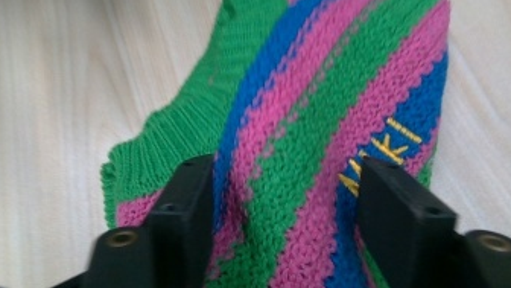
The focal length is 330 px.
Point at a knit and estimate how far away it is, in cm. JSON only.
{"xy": [314, 89], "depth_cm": 9.8}
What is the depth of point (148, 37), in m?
0.165
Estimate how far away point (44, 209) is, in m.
0.140
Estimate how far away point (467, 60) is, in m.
0.147
